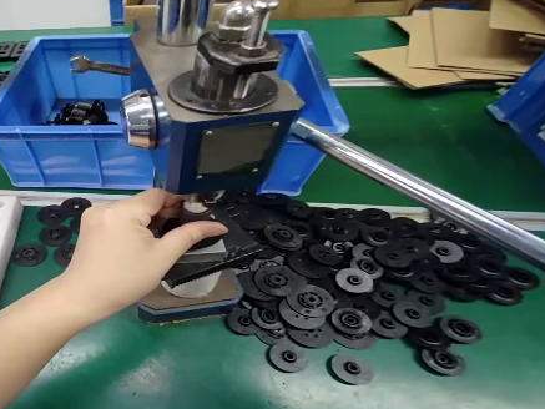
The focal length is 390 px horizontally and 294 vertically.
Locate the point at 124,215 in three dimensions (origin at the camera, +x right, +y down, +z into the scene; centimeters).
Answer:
(-9.3, 0.9, 25.2)

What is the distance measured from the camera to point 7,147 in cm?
48.8

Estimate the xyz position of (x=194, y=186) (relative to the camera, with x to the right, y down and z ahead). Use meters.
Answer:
(-0.045, -0.015, 0.248)

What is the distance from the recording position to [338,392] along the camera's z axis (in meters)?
0.467

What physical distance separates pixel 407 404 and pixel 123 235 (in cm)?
39.9

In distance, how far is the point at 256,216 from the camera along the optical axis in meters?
0.584

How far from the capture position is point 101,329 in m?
0.428

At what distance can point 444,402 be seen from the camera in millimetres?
499

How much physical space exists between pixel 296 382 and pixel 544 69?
2.611 ft

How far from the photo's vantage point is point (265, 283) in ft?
1.691

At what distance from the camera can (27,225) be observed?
512mm

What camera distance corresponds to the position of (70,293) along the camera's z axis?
0.229 meters

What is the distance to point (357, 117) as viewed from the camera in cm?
91.0

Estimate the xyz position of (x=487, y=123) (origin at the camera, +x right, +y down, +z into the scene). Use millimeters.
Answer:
(361, -197, 979)
